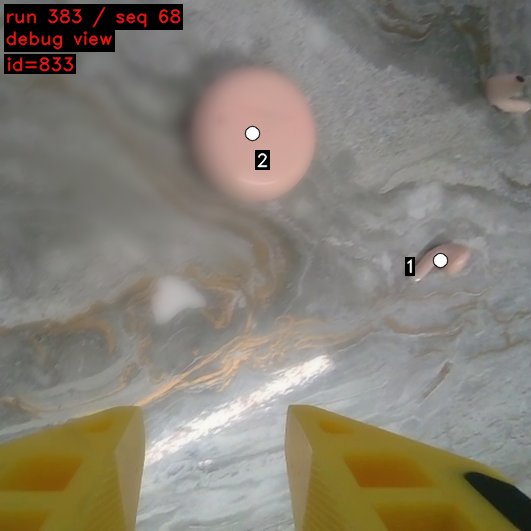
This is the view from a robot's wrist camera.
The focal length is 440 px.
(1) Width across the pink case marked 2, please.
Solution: Around 48 millimeters
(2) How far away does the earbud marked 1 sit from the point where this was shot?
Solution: Around 211 millimeters
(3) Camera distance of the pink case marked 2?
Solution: Around 156 millimeters
